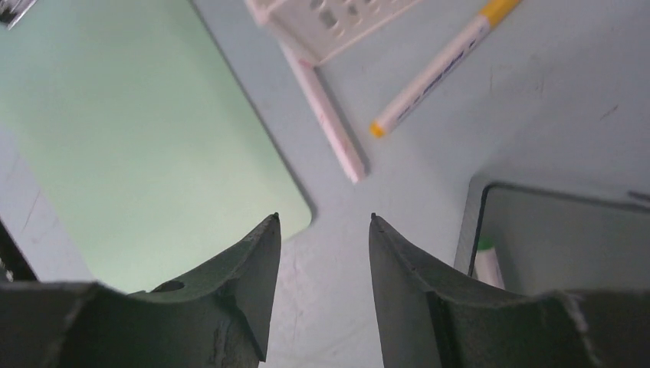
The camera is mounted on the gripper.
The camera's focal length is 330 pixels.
Determine whether the white marker at (457, 53) is positioned to the right of the gripper in the frame. (yes/no) Answer: yes
fingertips to the white marker at (457, 53), forward component along the gripper's pointing direction only? Answer: about 103 millimetres
Along the approach direction, how far is the yellow cap at (375, 129) past the fingertips? Answer: about 79 millimetres
The yellow cap at (375, 129), left of the hand or right of it? Answer: right
Tell me whether the jaws would still fall short of the green sheet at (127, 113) once pushed 300 millimetres along their axis. (yes/no) Answer: no
how much left or right till im lined up with the green sheet Answer: 164 millimetres left
